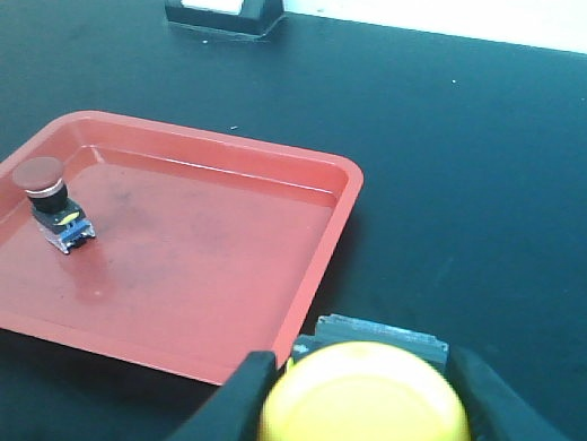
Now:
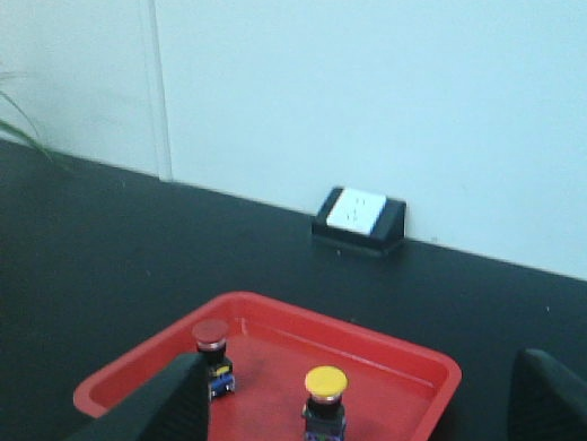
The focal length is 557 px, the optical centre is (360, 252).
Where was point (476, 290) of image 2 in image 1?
[374, 69]
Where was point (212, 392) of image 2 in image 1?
[66, 244]
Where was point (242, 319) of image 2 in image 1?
[91, 145]
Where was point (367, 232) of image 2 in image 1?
[236, 10]
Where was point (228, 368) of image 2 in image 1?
[78, 213]
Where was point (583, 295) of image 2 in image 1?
[491, 59]
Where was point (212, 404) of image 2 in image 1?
[70, 256]
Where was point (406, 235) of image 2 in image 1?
[287, 8]
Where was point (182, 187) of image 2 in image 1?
out of view
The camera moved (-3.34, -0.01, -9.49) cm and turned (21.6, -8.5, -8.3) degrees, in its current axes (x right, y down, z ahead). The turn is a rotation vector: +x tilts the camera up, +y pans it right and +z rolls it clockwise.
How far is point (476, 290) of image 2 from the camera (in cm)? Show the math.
Match in image 1: (374, 69)
Lens distortion: small
Corrected for the turn = (374, 69) rotated by (-21.6, 8.5, 8.3) degrees = (466, 293)
Parallax in x = 466 - 476 = -10 px
Pixels from centre = 466 - 360 = 106 px
Depth = (focal length * move right - pixels from centre * move ahead) / parallax = (557 * (-3.34) - 106 * (-9.49)) / (-10) = (-1860.38 - (-1005.94)) / (-10) = -854.44 / (-10) = 85.4 cm
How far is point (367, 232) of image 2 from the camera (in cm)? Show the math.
Match in image 1: (236, 10)
Lens distortion: small
Corrected for the turn = (236, 10) rotated by (-21.6, 8.5, 8.3) degrees = (346, 228)
Parallax in x = 346 - 367 = -21 px
Pixels from centre = 346 - 360 = -14 px
Depth = (focal length * move right - pixels from centre * move ahead) / parallax = (557 * (-3.34) - (-14) * (-9.49)) / (-21) = (-1860.38 - 132.86) / (-21) = -1993.24 / (-21) = 94.9 cm
